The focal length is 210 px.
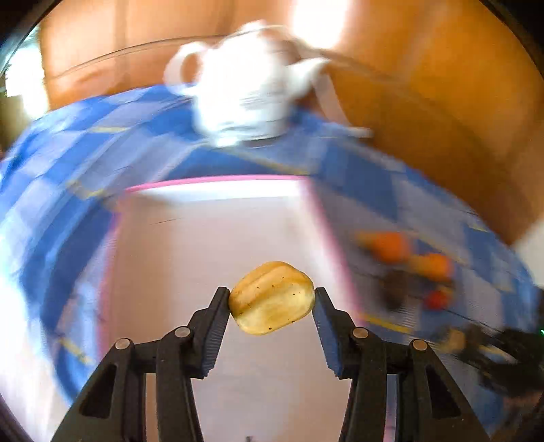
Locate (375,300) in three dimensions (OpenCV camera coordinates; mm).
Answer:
(108, 64, 189)

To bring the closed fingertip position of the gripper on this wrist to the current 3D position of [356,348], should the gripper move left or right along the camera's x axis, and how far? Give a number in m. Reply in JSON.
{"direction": "right", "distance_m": 0.033}

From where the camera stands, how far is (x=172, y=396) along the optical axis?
42mm

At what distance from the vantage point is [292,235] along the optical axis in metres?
0.210

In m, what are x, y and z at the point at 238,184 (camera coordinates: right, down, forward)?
(-0.033, -0.054, 0.206)

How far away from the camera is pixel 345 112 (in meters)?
0.372

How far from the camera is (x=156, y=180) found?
227 millimetres

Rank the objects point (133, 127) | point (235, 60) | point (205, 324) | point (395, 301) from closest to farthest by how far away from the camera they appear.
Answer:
point (205, 324)
point (395, 301)
point (235, 60)
point (133, 127)

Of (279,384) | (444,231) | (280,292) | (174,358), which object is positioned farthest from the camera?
(444,231)

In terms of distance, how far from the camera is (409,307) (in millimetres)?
192

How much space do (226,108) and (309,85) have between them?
5.18 inches

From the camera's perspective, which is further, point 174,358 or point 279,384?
point 279,384

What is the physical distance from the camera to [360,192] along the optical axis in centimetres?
27.7

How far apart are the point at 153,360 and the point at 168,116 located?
1.282 feet

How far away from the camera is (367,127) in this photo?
14.94 inches

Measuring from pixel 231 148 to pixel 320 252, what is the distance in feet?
0.662

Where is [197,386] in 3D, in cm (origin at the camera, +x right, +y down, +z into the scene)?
(-5.5, 11.1, 12.1)

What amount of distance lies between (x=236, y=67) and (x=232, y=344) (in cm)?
30.6

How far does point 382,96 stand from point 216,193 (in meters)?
0.391

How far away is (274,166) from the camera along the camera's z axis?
0.892ft

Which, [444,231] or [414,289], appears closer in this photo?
[414,289]

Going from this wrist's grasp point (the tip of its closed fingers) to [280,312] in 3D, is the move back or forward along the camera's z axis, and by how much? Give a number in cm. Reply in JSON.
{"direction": "back", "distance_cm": 3.1}

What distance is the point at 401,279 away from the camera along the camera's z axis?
0.183 metres

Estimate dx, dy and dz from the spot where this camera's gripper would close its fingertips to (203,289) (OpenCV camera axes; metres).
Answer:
(-0.056, 0.009, 0.035)

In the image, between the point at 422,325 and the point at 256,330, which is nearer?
the point at 256,330

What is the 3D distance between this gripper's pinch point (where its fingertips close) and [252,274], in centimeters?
2.5

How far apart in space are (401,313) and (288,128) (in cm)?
31.8
